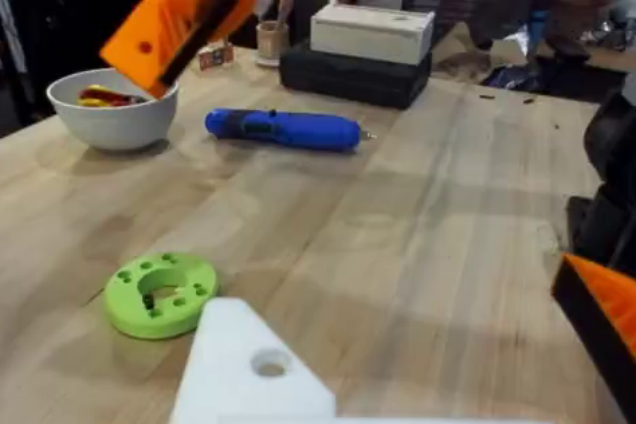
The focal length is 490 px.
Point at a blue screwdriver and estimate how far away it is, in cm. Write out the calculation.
Position in the image: (301, 130)
Edge pixels: (205, 123), (374, 136)
Span in pixels = √((374 − 205)² + (136 − 123)²) = 169 px
Physical span ≈ 23.3 cm
Distance from the camera = focal length × physical span ÷ span in pixels = 490 × 23.3 ÷ 169 = 67.6 cm
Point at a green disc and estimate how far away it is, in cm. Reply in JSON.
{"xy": [161, 287], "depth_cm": 41.1}
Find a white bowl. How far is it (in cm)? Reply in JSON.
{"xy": [122, 128], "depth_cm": 56.8}
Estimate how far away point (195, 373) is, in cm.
12.8
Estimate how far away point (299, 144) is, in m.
0.64
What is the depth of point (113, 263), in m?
0.44
